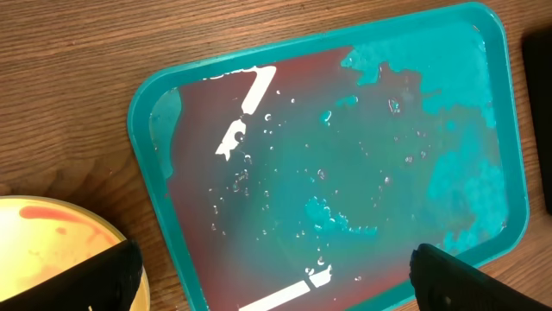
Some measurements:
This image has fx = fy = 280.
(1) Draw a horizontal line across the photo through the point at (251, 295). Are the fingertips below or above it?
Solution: above
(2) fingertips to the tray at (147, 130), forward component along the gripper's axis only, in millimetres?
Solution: approximately 156 millimetres
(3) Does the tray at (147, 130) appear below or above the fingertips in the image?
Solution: above
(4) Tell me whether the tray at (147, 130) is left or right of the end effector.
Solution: left
